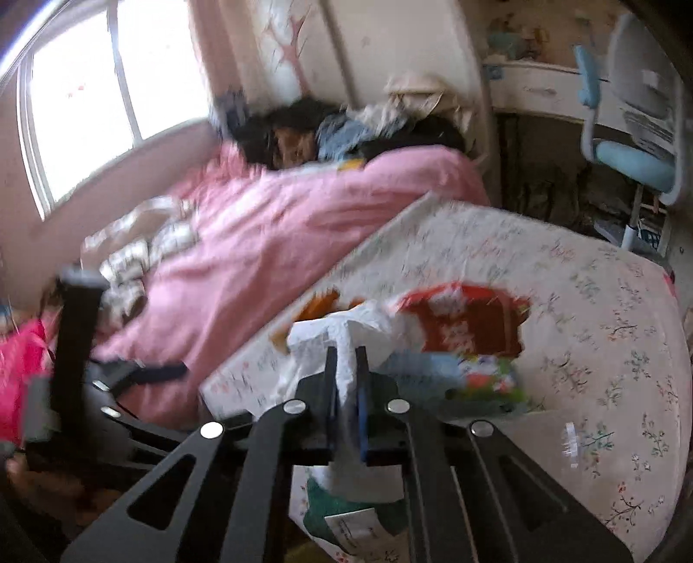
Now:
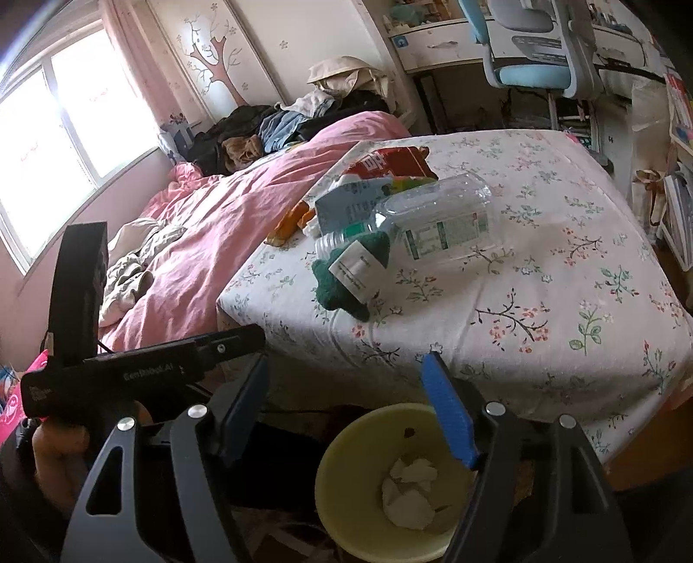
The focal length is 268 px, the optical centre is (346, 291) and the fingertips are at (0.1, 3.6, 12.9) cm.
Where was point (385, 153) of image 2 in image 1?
[469, 298]
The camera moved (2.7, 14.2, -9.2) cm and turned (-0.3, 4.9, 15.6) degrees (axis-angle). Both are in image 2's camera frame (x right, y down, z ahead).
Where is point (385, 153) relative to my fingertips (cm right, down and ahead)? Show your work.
Match in image 1: (469, 298)
Lens distortion: too large to triangulate
Estimated depth ≈ 28.0 cm
Right of the camera ≈ 4.5 cm
Down from the camera ≈ -16.0 cm
From the fingertips = (right, down, depth) − fingertips = (4.5, -16.0, 28.0) − (0.1, 3.6, 12.9) = (4.4, -19.6, 15.1) cm
Is that point where the fingertips would close? no
